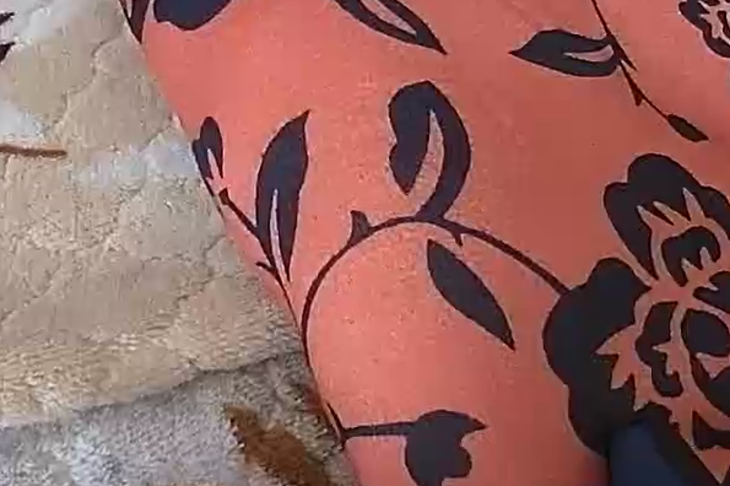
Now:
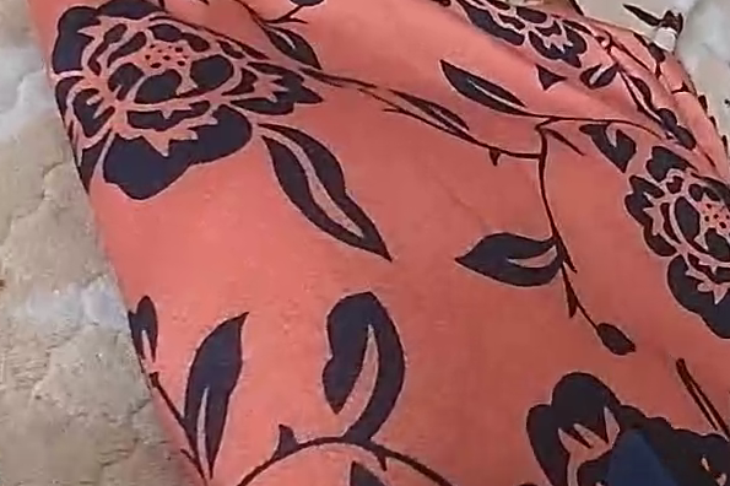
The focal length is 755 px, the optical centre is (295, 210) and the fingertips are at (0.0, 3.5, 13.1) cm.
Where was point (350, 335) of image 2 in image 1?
[413, 121]
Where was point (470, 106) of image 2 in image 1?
out of view
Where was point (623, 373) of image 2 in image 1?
[699, 158]
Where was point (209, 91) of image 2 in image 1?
out of view
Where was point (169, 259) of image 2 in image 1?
[227, 79]
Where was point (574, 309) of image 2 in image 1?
[640, 100]
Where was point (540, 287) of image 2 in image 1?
[602, 78]
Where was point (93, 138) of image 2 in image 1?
out of view
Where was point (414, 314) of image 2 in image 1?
[475, 101]
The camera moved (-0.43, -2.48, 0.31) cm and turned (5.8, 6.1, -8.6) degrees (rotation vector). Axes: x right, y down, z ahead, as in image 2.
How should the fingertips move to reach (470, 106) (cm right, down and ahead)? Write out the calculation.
Match in image 1: out of view, so can't triangulate
Estimated depth ≈ 21.2 cm
Right of the camera = (x - centre x) · depth / focal length = (470 - 295) · 21.2 / 755 = 4.9 cm
Down from the camera = (y - centre y) · depth / focal length = (106 - 210) · 21.2 / 755 = -2.9 cm
From the fingertips = (right, down, depth) - fingertips = (4.9, -2.9, 21.2) - (0.0, 3.5, 13.1) = (4.9, -6.4, 8.1) cm
Between the fingers? no
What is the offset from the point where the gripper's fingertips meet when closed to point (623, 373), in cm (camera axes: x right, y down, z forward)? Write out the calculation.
Match in image 1: (699, 158)
Lens distortion: too large to triangulate
Estimated depth ≈ 15.7 cm
Right of the camera ≈ 7.5 cm
Down from the camera ≈ 3.7 cm
From the fingertips = (right, down, depth) - fingertips = (7.5, 3.7, 15.7) - (0.0, 3.5, 13.1) = (7.5, 0.2, 2.6) cm
Between the fingers? no
